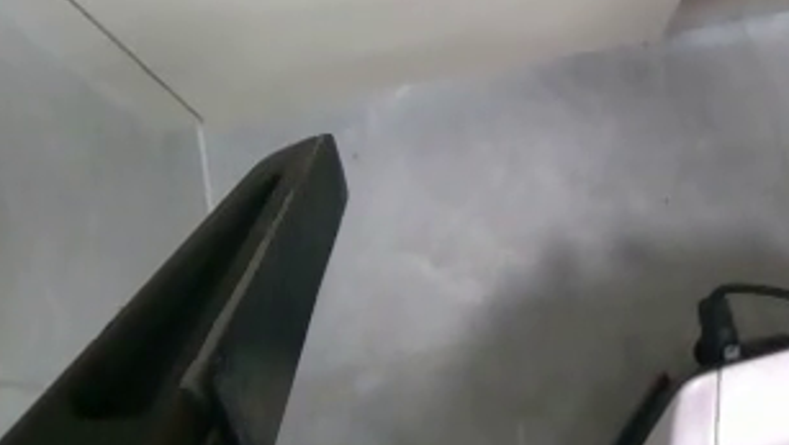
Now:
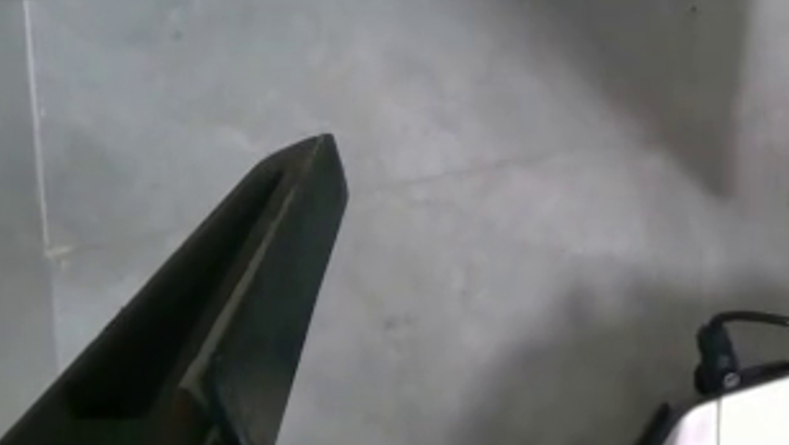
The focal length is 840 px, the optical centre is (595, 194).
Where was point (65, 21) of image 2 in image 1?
[237, 143]
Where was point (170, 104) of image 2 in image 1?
[351, 232]
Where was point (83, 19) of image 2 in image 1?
[255, 140]
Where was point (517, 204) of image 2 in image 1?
hidden
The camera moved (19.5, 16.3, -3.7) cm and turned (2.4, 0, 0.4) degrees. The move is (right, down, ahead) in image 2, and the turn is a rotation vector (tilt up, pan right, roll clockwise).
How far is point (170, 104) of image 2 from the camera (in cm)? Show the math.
In image 1: (351, 232)
Lens distortion: small
Without the rotation = (351, 232) rotated by (-2.4, 0, -0.4) degrees = (351, 269)
Shift in x = 351 - 170 = 181 px
Pixels from centre = 351 - 595 = -244 px
Depth = (focal length * move right - pixels from centre * move ahead) / shift = (840 * 19.5 - (-244) * (-3.7)) / 181 = (16380 - 902.8) / 181 = 15477.2 / 181 = 85.5 cm
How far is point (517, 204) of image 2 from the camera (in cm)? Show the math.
In image 1: hidden, so can't triangulate
Estimated depth: about 85.3 cm
